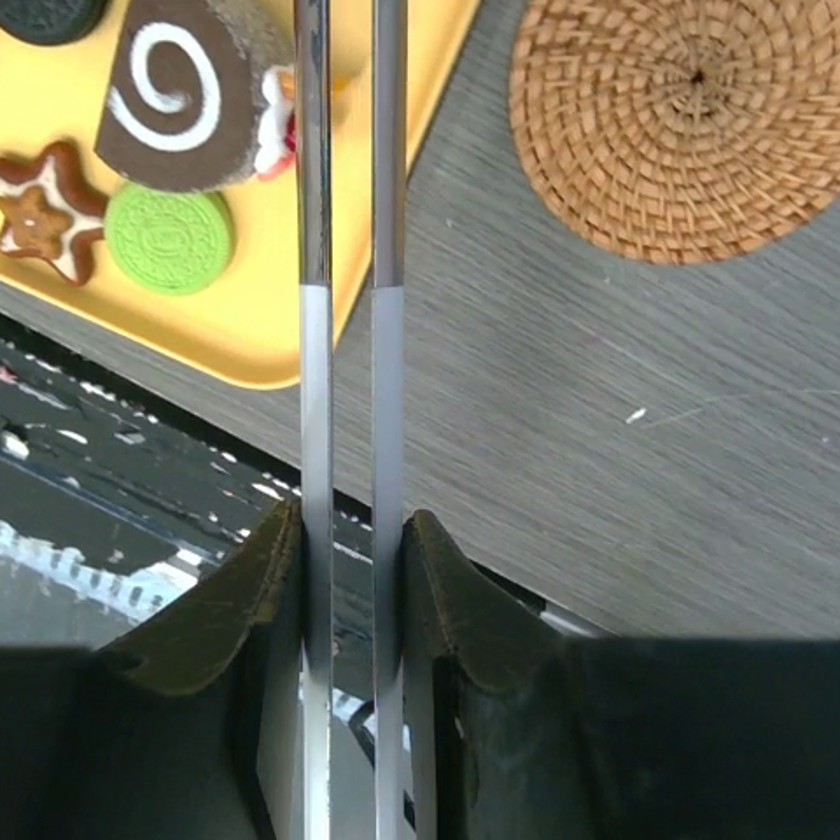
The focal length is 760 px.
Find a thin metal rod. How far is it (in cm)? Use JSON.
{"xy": [317, 585], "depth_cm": 12.4}
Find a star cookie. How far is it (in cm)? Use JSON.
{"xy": [53, 209], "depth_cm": 26.5}
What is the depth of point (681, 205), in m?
0.23
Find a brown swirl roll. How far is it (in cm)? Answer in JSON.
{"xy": [198, 53], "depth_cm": 20.9}
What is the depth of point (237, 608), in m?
0.09
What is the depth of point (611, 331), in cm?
26.4
